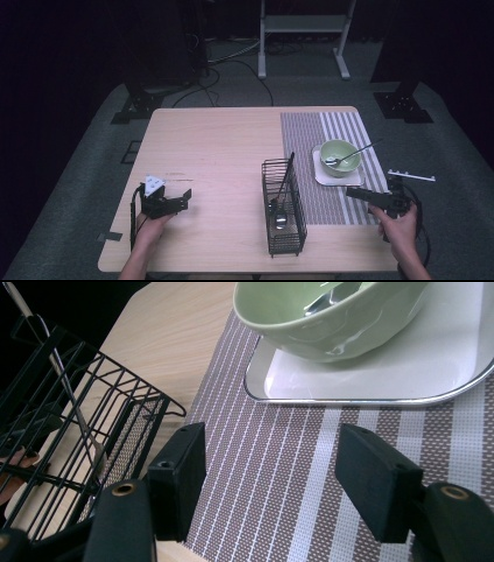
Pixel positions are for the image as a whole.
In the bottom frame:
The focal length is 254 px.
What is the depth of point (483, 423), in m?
0.12
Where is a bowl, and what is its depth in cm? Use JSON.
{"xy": [325, 322], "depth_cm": 11.8}
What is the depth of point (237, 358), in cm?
25.8
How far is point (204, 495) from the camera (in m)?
0.20
